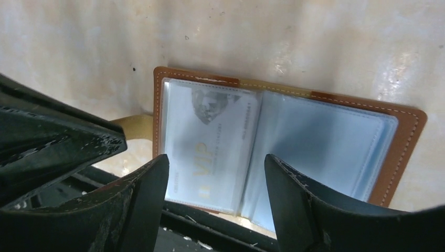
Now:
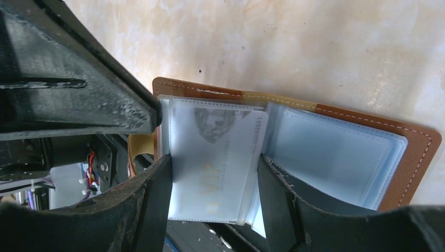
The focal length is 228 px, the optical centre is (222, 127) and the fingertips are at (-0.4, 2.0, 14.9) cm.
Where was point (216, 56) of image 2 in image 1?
[153, 49]
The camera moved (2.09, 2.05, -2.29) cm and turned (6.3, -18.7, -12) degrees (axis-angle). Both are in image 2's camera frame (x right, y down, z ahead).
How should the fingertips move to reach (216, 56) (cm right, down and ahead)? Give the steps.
Match in image 1: (153, 49)
Lens distortion: small
Without the rotation = (153, 49) rotated by (-6.3, 18.7, 12) degrees = (244, 74)
Shift in x = 244 - 216 = 28 px
Pixels from centre = 244 - 222 = 22 px
Depth = (focal length × move right - pixels from centre × move ahead) / shift = (228 × 2.09 - 22 × (-2.29)) / 28 = (476.52 - (-50.38)) / 28 = 526.9 / 28 = 18.8 cm
Right of the camera = (x - centre x) × depth / focal length = (216 - 222) × 18.8 / 228 = -0.5 cm
Down from the camera = (y - centre y) × depth / focal length = (56 - 127) × 18.8 / 228 = -5.9 cm
Offset = (right, down, depth) - fingertips = (-0.5, -5.9, 18.8) - (-0.4, 2.0, 14.9) = (-0.1, -7.9, 3.9) cm
Is that point where the fingertips would close? no
